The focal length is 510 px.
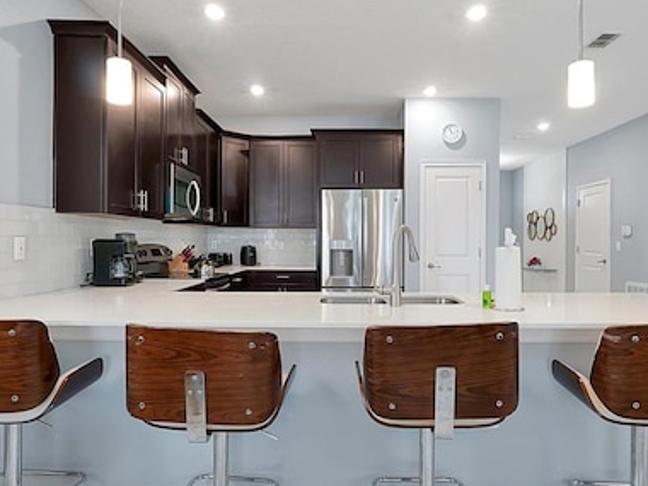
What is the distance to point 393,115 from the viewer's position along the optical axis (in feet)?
18.7

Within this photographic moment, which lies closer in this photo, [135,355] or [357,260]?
[135,355]

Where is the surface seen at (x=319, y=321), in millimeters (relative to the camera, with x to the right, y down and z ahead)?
(-13, 266, 1713)

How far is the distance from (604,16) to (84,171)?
3.26m

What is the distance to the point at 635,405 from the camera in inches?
60.2

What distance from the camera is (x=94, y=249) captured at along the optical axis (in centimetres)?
311

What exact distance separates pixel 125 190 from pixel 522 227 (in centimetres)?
850

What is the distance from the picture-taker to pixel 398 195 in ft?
16.5

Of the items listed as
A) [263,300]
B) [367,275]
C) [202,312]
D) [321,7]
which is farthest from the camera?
[367,275]

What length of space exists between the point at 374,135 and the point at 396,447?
3.71 metres

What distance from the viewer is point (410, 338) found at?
4.96ft

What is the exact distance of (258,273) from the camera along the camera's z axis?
5.25 meters

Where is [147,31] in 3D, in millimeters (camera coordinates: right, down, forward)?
(-1193, -1430, 3541)

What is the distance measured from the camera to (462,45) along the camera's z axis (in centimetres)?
372

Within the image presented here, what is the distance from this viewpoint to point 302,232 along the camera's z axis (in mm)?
5959

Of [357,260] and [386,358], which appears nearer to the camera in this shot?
[386,358]

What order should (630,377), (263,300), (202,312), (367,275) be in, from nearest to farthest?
1. (630,377)
2. (202,312)
3. (263,300)
4. (367,275)

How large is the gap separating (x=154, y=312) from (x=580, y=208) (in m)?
6.96

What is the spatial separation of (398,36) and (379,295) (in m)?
1.98

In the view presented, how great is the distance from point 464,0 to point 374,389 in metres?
2.53

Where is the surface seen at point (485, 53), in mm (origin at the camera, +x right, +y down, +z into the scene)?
(1226, -1431, 3890)

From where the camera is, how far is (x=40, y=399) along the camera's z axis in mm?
1626

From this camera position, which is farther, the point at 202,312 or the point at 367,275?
the point at 367,275
